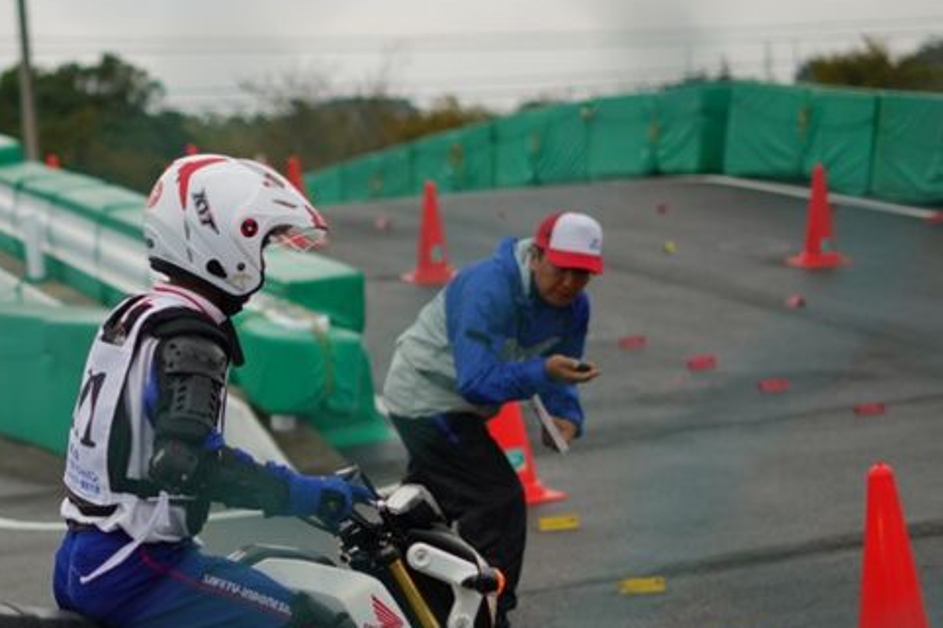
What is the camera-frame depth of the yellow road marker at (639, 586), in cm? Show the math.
Edges: (618, 587), (665, 584)
True size parallel to the image plane ≈ 21.4 cm
Size in the image = √((665 − 618)² + (587 − 584)²) = 47 px
Focal length ≈ 1980 px
Distance = focal length × true size / size in the image = 1980 × 21.4 / 47 = 901.5 cm
